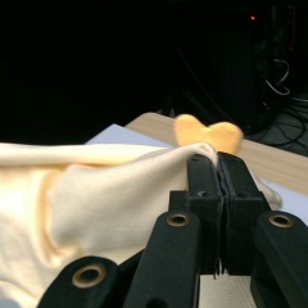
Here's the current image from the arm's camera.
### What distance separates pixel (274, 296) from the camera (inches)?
2.4 in.

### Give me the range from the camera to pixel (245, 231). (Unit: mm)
73 mm.

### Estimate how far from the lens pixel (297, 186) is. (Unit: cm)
40.2 cm.

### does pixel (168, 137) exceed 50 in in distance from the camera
No.

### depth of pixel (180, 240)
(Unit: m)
0.062 m.

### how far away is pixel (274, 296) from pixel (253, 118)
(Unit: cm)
154.7 cm.

